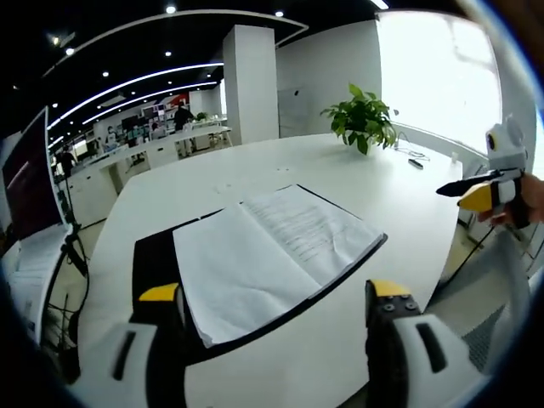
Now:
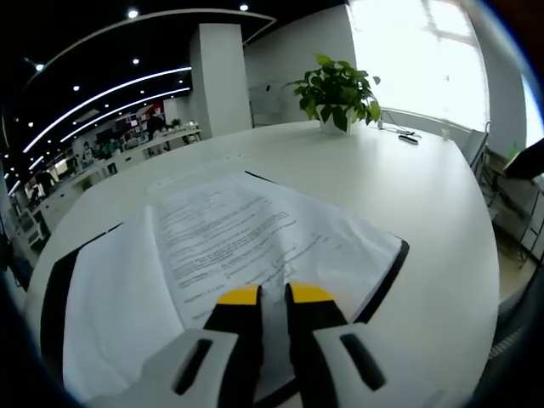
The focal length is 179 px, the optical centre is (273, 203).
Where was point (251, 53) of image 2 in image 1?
[281, 56]
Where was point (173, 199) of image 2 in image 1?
[257, 199]
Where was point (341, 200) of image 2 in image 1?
[357, 210]
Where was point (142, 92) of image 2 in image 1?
[169, 82]
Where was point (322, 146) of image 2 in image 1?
[347, 168]
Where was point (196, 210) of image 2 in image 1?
[279, 208]
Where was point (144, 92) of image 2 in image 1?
[171, 82]
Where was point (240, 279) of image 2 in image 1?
[315, 241]
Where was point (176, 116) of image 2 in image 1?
[201, 108]
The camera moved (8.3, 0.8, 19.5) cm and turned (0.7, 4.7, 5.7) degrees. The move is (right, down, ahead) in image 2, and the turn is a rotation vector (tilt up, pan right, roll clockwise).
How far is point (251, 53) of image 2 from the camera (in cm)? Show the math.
In image 1: (281, 56)
Lens distortion: too large to triangulate
Depth by eye ≈ 283.8 cm
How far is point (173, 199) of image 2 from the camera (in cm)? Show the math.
In image 1: (257, 199)
Lens distortion: too large to triangulate
Depth by eye ≈ 25.8 cm
